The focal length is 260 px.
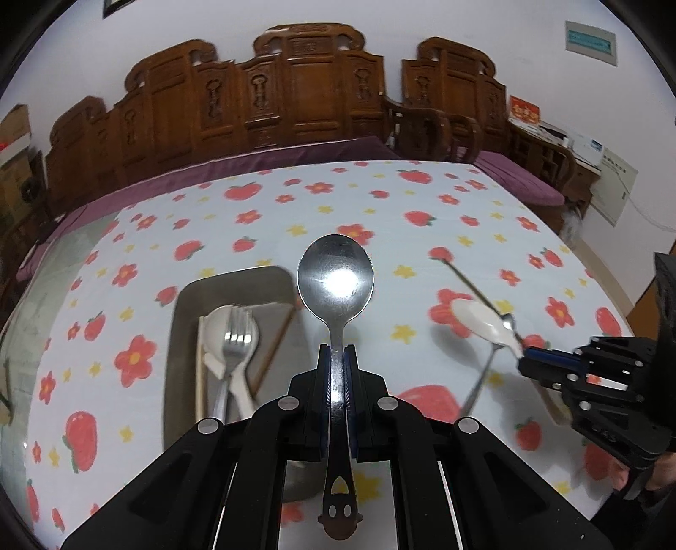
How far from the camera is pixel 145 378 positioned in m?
0.215

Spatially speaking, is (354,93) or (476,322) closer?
(476,322)

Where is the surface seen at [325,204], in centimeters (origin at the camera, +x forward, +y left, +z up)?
(44.2, 2.0, 14.7)

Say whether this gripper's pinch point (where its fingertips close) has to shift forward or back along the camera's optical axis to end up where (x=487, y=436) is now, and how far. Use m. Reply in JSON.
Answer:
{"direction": "back", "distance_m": 0.073}

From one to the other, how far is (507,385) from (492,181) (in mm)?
574

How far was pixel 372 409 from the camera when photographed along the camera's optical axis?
7.9 cm

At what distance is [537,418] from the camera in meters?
0.181

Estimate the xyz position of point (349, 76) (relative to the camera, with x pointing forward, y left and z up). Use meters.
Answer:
(0.924, -0.055, 0.993)

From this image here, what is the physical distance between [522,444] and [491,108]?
165.0 centimetres

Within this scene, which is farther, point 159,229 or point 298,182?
point 298,182

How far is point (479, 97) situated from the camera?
101.2 cm

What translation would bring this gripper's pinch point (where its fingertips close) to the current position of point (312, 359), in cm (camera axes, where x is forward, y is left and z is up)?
(11.0, 2.3, -3.4)

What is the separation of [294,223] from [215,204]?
195 millimetres

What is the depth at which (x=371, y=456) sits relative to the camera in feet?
0.217

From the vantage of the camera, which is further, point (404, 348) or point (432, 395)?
point (404, 348)

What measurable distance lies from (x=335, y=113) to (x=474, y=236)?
0.994 meters

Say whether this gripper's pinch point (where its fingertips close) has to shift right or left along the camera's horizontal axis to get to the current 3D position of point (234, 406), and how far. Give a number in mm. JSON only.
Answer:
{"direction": "left", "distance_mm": 93}

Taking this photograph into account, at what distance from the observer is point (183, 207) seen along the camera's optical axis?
0.464m

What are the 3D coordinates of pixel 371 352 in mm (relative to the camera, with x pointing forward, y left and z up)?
(248, -33, -63)

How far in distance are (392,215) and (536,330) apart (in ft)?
0.944

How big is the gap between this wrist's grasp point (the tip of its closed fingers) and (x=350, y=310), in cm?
2.5

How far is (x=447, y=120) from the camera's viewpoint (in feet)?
2.046

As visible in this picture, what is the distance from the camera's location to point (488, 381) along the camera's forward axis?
218mm

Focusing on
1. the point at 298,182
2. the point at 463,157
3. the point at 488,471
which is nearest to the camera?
the point at 488,471

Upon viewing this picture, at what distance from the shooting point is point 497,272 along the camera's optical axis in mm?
326

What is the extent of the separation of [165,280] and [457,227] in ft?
1.538

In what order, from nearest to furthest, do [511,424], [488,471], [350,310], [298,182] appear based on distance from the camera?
[488,471]
[350,310]
[511,424]
[298,182]
